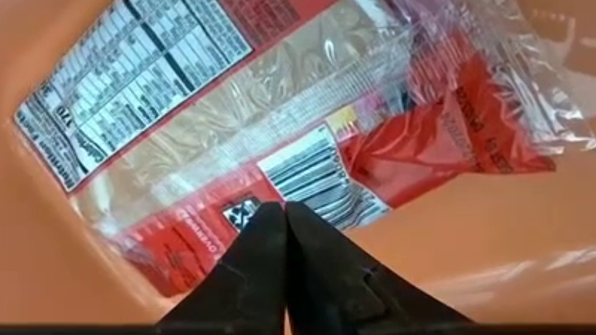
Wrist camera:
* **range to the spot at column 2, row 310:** 18 cm
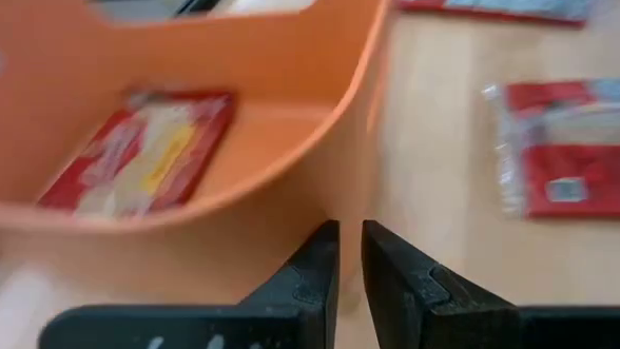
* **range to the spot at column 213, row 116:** 26 cm
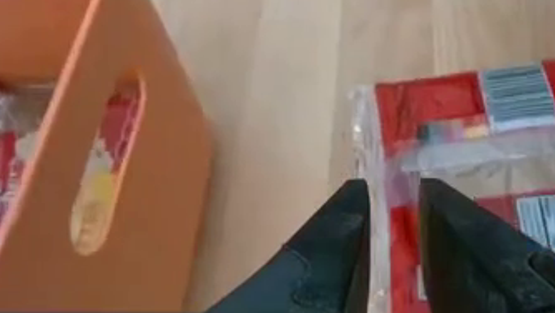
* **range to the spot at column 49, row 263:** 15 cm
